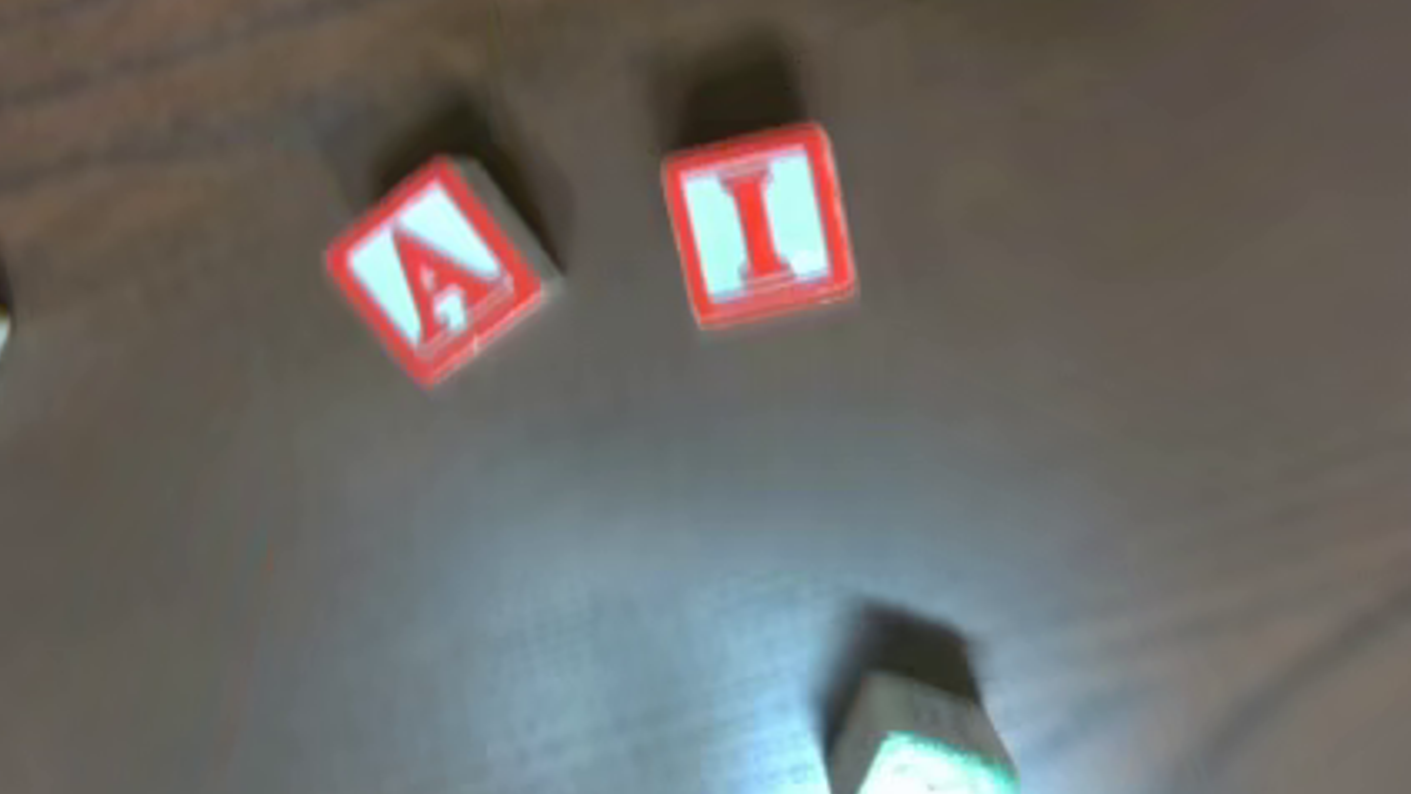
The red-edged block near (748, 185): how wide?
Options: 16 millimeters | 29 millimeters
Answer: 29 millimeters
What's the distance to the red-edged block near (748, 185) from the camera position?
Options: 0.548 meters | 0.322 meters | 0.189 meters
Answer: 0.189 meters
